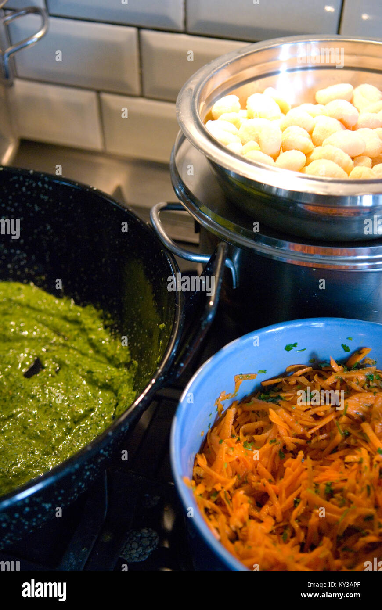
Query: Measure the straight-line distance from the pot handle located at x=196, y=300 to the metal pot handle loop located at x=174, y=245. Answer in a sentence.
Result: The direct distance between the pot handle located at x=196, y=300 and the metal pot handle loop located at x=174, y=245 works out to 4.8 centimeters.
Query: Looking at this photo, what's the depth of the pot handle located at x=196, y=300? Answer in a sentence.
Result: Looking through the camera, the pot handle located at x=196, y=300 is about 62.4 centimeters away.
